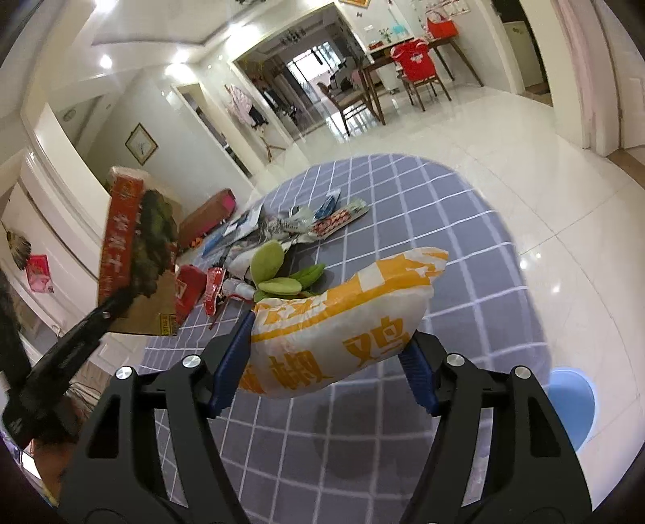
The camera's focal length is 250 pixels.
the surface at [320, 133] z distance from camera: 373 cm
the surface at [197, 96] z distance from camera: 309 cm
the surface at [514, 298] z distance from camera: 12 cm
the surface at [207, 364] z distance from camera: 8 cm
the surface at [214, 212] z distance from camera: 286 cm
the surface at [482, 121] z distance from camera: 153 cm
